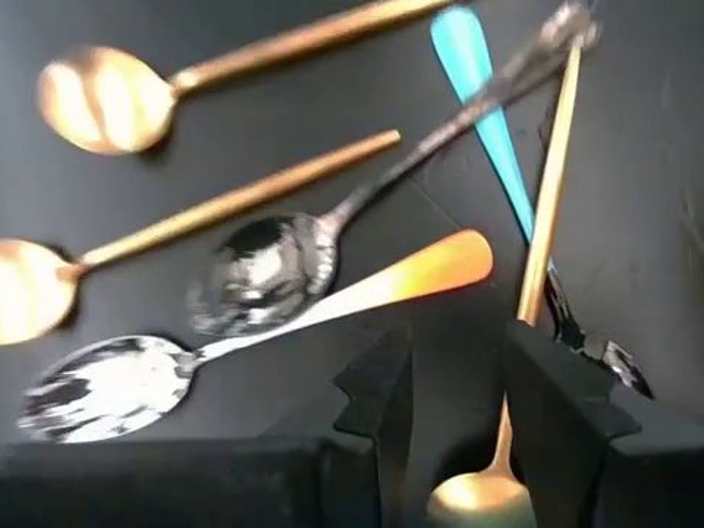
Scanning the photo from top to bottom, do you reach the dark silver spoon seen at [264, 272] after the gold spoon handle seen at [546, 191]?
yes

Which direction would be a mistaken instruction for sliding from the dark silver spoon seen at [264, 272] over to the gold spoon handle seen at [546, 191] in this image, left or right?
left

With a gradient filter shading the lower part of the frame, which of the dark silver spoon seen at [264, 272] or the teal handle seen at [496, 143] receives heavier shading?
the dark silver spoon

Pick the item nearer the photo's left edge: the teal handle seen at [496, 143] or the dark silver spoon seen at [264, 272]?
the dark silver spoon

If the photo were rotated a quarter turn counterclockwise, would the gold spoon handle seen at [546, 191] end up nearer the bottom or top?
top

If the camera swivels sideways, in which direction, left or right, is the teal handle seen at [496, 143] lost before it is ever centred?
left

